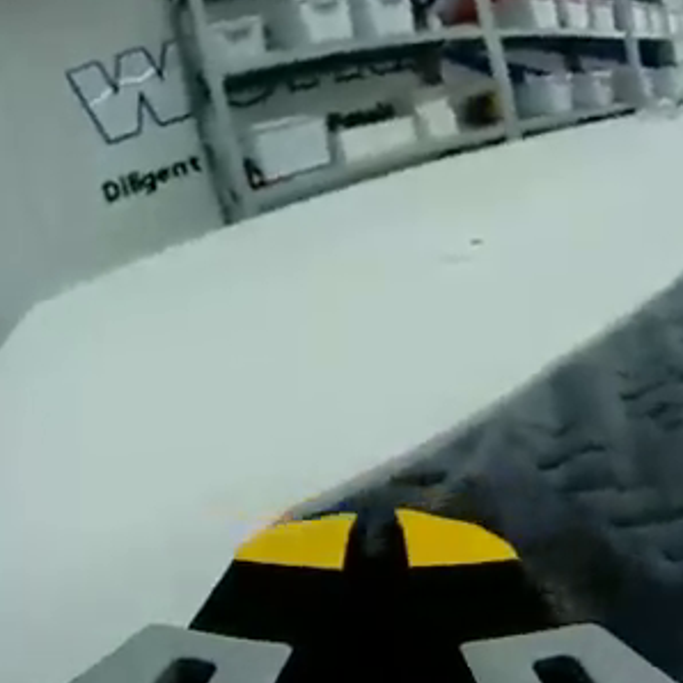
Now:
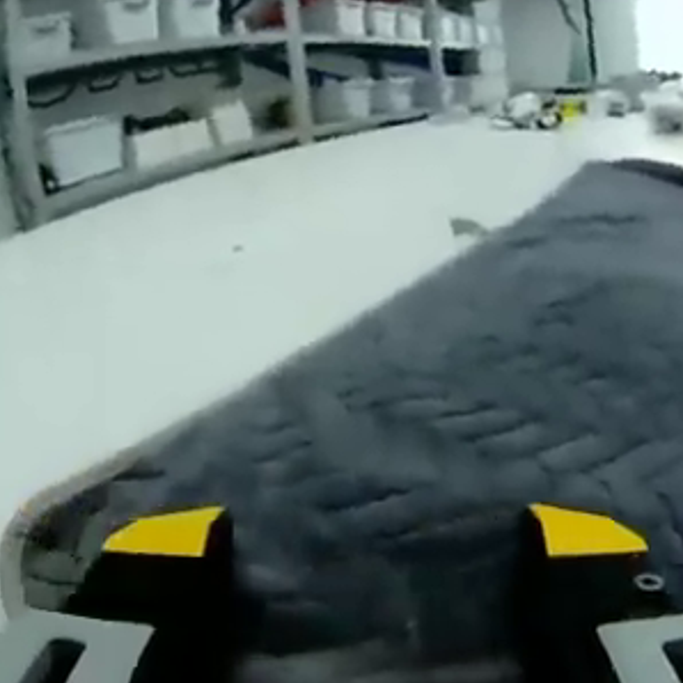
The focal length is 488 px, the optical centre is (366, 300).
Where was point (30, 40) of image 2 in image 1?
[224, 43]
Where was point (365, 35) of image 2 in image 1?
[559, 28]
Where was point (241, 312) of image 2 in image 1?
[484, 310]
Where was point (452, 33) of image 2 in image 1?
[644, 23]
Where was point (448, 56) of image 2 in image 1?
[643, 47]
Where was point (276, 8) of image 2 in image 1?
[467, 3]
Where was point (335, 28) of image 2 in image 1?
[529, 22]
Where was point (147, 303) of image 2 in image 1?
[379, 297]
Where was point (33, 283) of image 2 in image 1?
[249, 272]
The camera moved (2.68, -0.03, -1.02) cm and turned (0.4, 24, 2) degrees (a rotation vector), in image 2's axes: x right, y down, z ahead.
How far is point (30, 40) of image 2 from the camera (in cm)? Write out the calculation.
In image 1: (224, 43)
Lens distortion: too large to triangulate
Depth ≈ 143.9 cm
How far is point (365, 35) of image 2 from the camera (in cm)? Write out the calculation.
In image 1: (559, 28)
Lens distortion: too large to triangulate
Depth ≈ 283.4 cm
